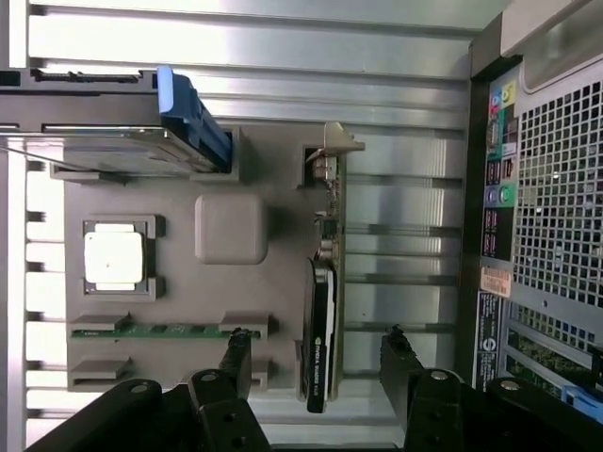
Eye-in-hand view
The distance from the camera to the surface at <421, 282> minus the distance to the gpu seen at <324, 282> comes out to 8.4 centimetres.
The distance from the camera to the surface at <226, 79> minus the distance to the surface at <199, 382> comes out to 19.3 centimetres.
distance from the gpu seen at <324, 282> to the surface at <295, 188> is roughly 9.9 centimetres
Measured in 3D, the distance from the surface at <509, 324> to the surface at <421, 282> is 6.9 centimetres.
